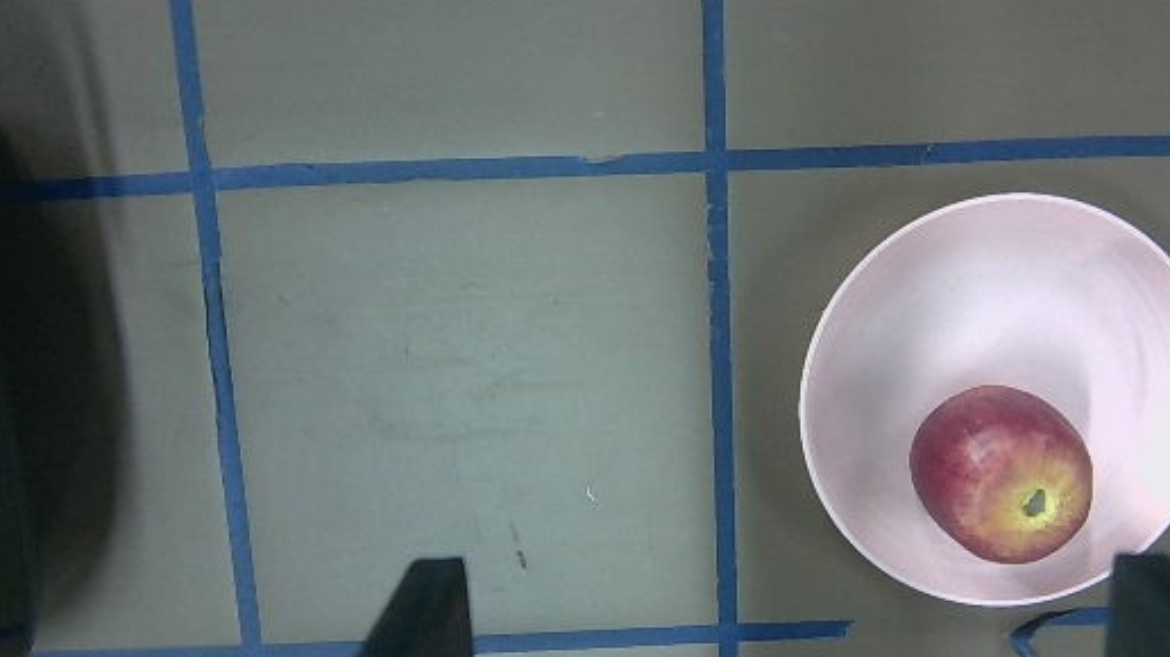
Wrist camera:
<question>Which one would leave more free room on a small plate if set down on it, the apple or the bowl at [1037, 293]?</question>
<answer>The apple.</answer>
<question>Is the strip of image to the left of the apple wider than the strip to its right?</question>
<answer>Yes.</answer>
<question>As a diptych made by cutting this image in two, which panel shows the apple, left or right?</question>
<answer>Right.</answer>
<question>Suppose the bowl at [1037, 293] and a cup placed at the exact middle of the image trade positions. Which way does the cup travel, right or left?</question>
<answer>Right.</answer>
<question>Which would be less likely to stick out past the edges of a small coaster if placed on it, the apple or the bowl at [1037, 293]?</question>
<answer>The apple.</answer>
